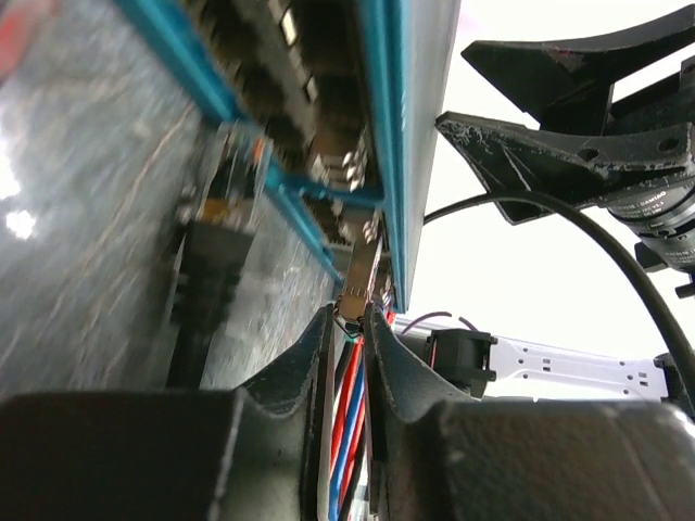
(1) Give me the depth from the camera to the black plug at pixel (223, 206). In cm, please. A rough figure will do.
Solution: 9 cm from the camera.
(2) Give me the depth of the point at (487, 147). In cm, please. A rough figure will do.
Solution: 24 cm from the camera.
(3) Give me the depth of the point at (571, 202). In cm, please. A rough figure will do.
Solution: 24 cm from the camera.
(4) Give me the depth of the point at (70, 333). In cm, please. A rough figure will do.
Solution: 6 cm from the camera.
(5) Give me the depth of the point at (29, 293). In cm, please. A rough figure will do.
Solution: 6 cm from the camera.
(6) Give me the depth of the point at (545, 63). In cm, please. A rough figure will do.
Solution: 26 cm from the camera.
